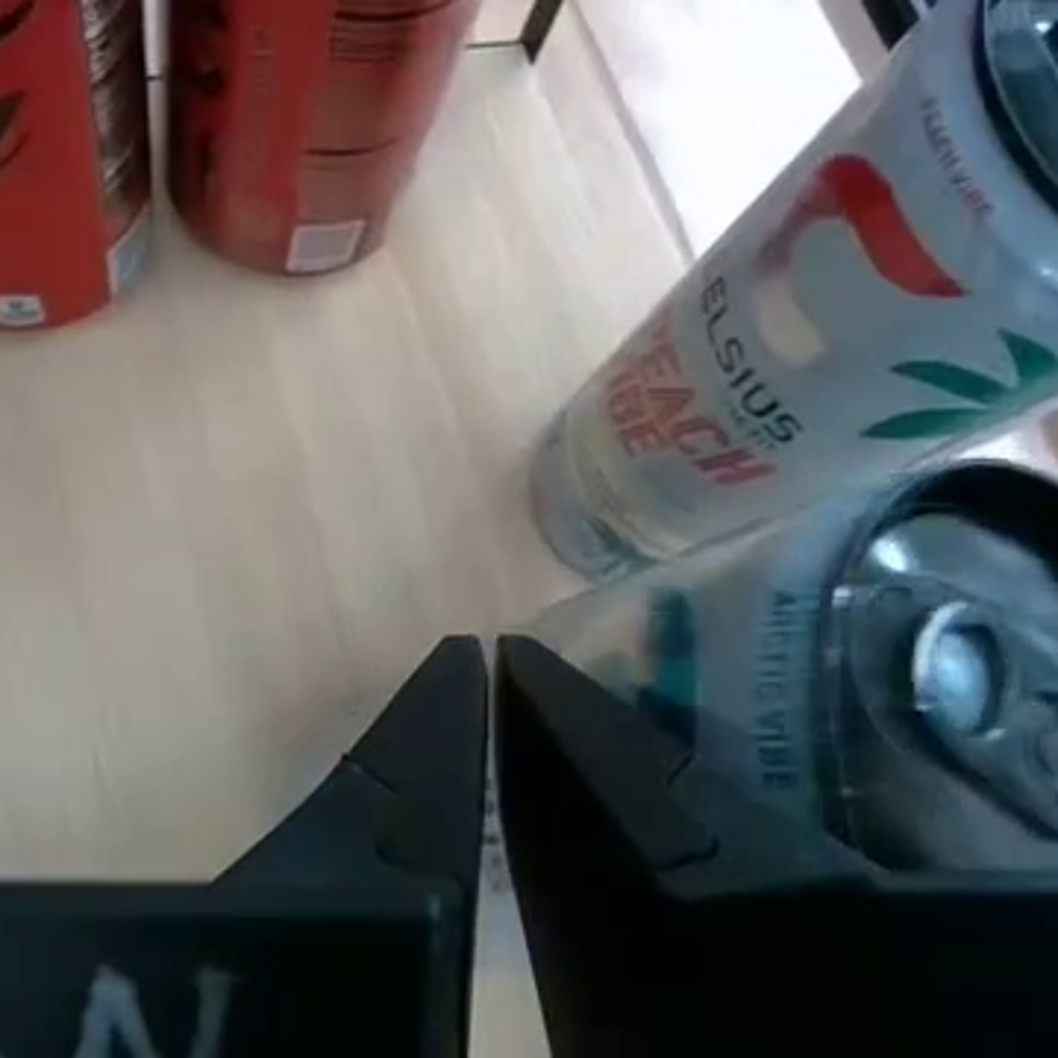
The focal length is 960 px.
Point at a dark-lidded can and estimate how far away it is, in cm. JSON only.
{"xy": [307, 98], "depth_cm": 18.5}
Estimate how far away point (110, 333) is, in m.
0.24
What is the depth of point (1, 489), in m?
0.22
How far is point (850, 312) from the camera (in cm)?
13.5
